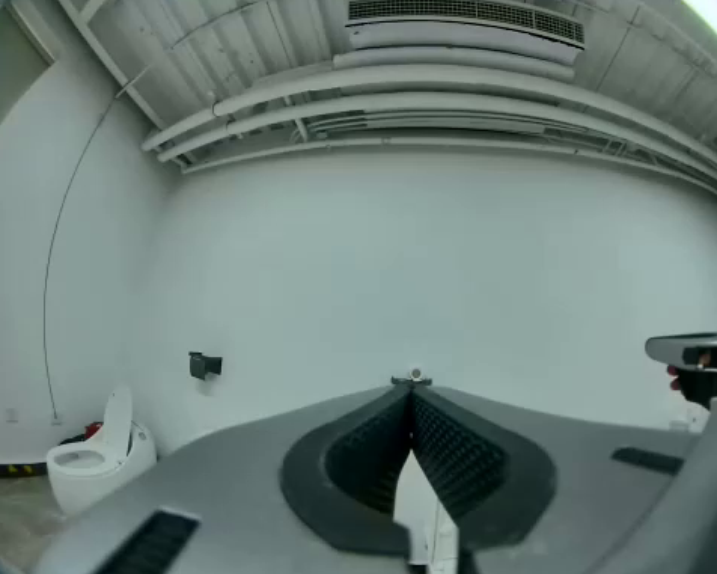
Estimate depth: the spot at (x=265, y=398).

The depth is 110.6 cm.

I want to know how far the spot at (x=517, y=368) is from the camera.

Somewhere near 84.7 cm.

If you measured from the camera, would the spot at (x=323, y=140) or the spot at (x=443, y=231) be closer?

The spot at (x=443, y=231).

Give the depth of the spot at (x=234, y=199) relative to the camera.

The spot at (x=234, y=199) sits about 158.2 cm away.

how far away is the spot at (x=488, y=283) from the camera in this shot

It's roughly 98.2 cm from the lens.

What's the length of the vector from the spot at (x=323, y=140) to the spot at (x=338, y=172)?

roughly 27.3 cm

